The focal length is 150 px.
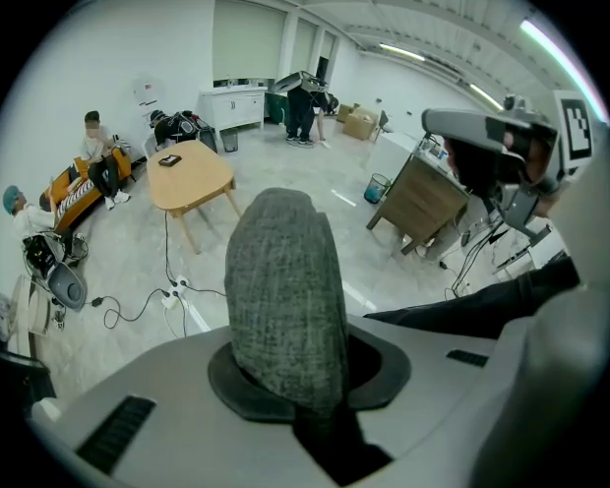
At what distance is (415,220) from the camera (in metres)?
0.932

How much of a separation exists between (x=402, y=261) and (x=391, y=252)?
5.23 inches

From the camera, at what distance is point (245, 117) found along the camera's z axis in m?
1.905

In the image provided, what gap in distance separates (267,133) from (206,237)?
221.1 cm

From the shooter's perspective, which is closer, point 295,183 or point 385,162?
point 295,183

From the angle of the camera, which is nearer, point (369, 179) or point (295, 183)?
point (295, 183)

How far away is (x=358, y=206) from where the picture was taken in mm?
1422

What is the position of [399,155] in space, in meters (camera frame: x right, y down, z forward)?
(1.168, -1.088, 1.478)

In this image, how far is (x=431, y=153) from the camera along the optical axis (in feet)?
2.769

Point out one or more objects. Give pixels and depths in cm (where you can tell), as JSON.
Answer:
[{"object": "grey woven backpack strap", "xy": [283, 289]}, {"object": "table", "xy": [189, 176], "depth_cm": 68.3}]

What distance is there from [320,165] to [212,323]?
6.308ft

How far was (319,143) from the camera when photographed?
86.41 inches

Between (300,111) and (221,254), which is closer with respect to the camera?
(221,254)

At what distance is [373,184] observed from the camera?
1.401 meters

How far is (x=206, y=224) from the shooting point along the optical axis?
1.025m

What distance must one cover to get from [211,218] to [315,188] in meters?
1.014

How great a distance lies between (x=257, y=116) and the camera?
2044 mm

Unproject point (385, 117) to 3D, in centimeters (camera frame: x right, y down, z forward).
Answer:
(175.3, -277.9, 240.6)
